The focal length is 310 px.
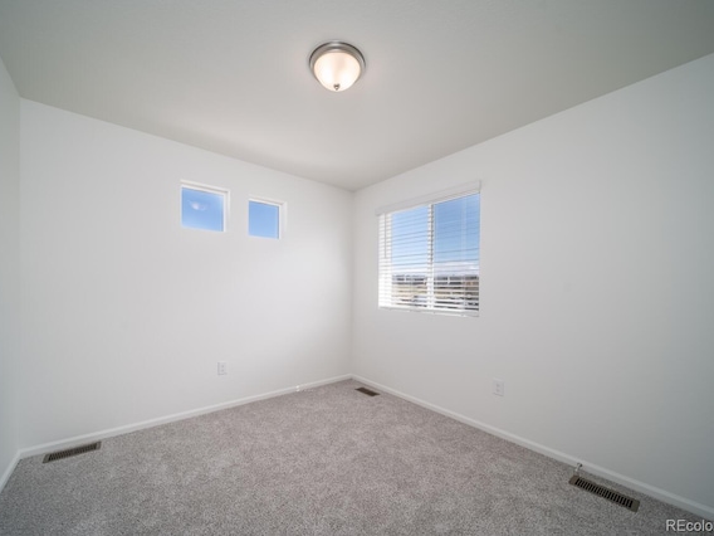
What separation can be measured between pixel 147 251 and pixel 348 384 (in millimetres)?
2688

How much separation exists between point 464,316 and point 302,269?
1.90 metres

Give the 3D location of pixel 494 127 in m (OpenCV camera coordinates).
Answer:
(1.13, -1.16, 2.61)

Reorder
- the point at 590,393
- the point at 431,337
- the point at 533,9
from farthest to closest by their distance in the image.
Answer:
the point at 431,337 > the point at 590,393 > the point at 533,9

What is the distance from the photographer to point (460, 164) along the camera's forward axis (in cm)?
305

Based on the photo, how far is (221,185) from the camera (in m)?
3.10

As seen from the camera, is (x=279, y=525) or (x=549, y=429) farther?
(x=549, y=429)

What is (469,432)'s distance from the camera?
8.92 ft

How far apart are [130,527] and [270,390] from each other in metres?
1.88

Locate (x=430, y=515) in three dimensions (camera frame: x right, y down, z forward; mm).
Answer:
(396, 1349, 1715)

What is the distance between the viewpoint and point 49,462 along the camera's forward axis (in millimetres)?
2050

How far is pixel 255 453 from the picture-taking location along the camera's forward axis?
7.40 ft

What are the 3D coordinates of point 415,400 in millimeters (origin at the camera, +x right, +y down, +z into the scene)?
(613, 1417, 3346)

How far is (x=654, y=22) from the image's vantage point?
1591 mm

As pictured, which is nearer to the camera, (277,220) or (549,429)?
(549,429)

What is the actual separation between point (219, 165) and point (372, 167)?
5.30 feet

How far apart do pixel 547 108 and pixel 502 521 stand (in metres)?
2.68

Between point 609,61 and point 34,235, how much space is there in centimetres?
395

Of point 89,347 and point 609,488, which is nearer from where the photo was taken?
point 609,488

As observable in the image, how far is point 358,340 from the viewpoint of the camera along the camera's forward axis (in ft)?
13.4

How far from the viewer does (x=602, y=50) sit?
1.78 meters

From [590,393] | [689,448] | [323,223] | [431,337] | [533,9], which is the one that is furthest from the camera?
[323,223]

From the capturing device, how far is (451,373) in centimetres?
304
